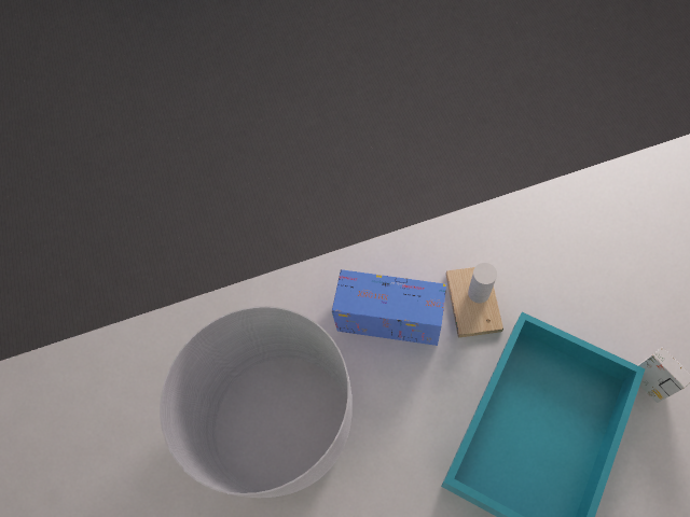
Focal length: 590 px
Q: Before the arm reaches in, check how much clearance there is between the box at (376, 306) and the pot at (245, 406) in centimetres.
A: 4.6
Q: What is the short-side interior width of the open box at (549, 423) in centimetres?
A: 15.3
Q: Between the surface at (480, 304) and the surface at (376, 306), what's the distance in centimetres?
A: 16.3
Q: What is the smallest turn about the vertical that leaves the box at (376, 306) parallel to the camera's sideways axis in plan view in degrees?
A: 11
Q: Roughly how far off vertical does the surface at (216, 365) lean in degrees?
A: 5
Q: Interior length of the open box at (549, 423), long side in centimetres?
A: 22.4
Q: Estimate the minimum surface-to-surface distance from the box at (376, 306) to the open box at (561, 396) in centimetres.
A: 8.4
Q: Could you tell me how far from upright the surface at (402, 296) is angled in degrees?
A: 90
